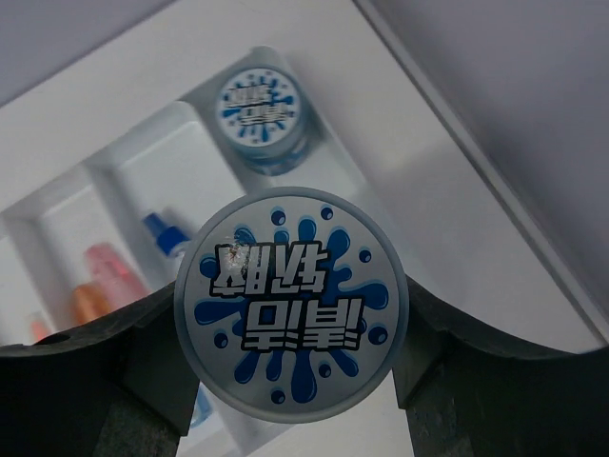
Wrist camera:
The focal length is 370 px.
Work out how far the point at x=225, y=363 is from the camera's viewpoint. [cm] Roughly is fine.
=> 9 cm
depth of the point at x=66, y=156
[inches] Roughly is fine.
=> 13 in
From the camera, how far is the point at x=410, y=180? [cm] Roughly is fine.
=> 32 cm
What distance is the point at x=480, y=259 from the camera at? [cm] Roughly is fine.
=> 31 cm
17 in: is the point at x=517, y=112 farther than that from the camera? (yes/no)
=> No
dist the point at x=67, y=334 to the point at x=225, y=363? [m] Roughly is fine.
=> 0.03 m
